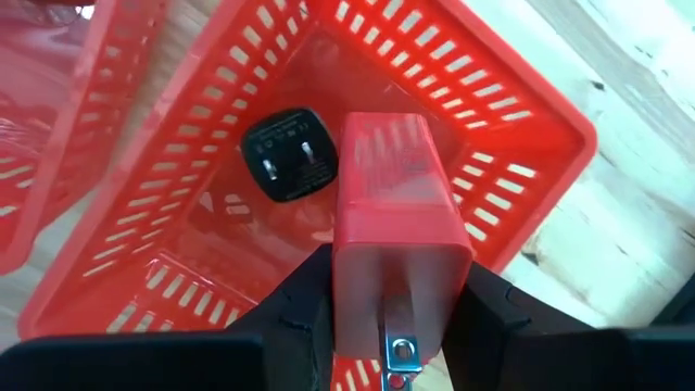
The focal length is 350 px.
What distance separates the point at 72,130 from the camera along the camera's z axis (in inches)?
3.73

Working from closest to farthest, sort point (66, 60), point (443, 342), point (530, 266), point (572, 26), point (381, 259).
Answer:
1. point (381, 259)
2. point (443, 342)
3. point (66, 60)
4. point (572, 26)
5. point (530, 266)

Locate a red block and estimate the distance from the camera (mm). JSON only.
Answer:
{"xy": [395, 217], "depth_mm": 69}

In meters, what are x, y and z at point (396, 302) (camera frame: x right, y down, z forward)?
(0.009, 0.022, 0.071)

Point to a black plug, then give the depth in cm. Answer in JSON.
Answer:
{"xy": [290, 161], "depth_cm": 12.5}

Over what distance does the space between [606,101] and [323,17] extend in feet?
0.447

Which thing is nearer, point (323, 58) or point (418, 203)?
point (418, 203)

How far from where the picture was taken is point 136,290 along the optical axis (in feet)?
0.439

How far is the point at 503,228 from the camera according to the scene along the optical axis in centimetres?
11.6

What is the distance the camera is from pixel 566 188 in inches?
4.27

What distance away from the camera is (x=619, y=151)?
0.172m

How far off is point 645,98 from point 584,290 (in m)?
0.101

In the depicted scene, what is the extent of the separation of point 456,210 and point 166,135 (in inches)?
3.26

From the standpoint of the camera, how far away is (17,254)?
0.092 m

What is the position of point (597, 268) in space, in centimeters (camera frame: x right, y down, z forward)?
(12.9, 3.9, 18.5)

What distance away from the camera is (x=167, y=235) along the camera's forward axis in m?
0.150

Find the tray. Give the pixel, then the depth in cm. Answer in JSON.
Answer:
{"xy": [521, 109], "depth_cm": 11.2}

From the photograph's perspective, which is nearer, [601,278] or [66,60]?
[66,60]

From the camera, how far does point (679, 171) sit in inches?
7.00
